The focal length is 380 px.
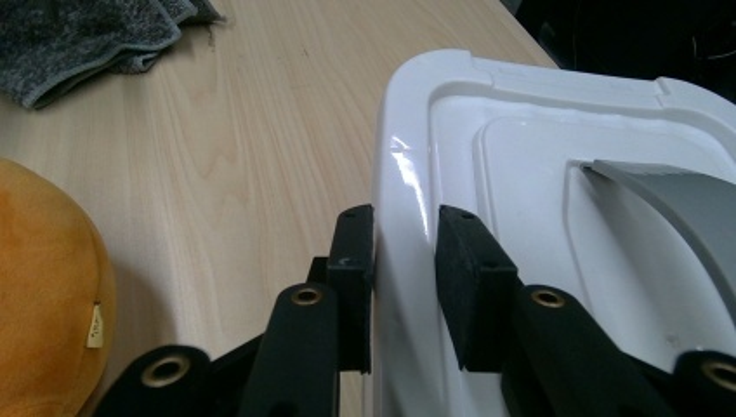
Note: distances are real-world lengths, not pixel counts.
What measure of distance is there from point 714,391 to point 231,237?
0.24 metres

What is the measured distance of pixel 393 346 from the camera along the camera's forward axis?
0.10 metres

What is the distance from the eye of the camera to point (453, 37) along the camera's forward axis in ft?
1.33

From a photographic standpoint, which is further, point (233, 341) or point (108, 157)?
point (108, 157)

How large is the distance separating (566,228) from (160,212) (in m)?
0.24

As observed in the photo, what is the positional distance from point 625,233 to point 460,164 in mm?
81

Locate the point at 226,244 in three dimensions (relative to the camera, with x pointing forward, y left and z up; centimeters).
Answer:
(24.4, 9.1, -2.3)

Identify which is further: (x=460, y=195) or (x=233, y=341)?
(x=233, y=341)

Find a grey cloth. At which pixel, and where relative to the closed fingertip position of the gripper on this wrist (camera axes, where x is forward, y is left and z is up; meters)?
(105, 33), offset (0.189, 0.220, 0.147)

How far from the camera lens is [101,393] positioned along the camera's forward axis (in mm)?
192

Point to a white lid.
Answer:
(556,157)

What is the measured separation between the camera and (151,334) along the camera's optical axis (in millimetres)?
209

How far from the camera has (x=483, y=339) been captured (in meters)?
0.08

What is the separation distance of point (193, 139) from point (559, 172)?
24.9 cm

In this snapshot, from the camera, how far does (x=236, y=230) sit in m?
0.25

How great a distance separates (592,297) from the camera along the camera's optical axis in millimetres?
157

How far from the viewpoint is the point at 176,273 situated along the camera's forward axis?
22.9 centimetres

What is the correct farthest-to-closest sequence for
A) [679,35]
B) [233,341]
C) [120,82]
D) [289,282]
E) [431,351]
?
[679,35] → [120,82] → [289,282] → [233,341] → [431,351]

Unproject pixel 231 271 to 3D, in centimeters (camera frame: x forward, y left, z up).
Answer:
(23.4, 8.5, -3.9)
